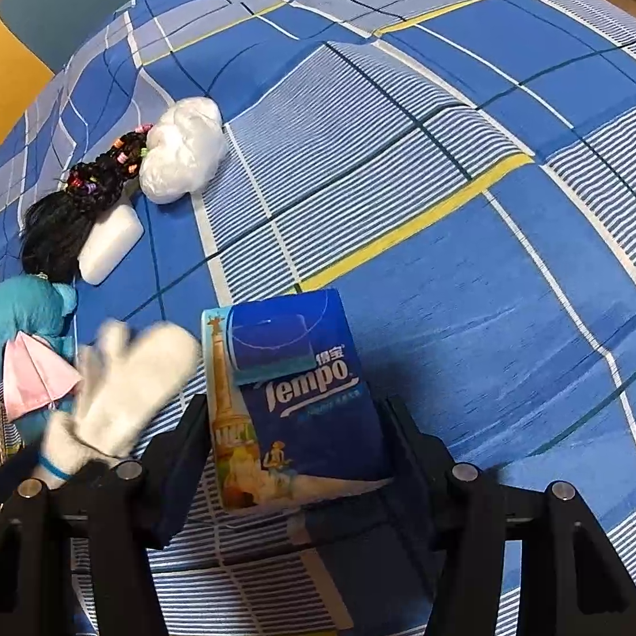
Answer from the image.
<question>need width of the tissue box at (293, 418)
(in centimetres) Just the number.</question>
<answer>5.1</answer>
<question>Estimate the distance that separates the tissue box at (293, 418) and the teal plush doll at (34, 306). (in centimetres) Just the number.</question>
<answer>21.8</answer>
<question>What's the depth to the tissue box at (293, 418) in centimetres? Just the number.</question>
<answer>10.3</answer>
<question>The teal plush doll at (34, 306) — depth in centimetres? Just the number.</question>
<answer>20.7</answer>
